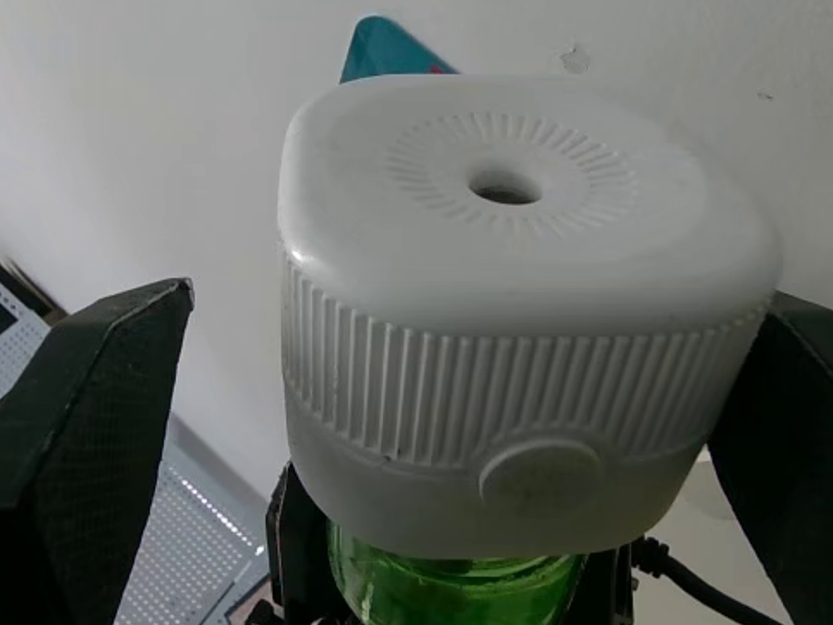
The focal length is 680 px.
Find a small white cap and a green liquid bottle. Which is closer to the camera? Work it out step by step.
Small white cap: pixel (532, 282), depth ≈ 6.3 cm
Green liquid bottle: pixel (409, 598), depth ≈ 9.5 cm
Compare the depths: 6.3 < 9.5
Closer to the camera: small white cap
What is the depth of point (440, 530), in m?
0.08
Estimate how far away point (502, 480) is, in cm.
7.1
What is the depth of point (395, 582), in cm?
9.5
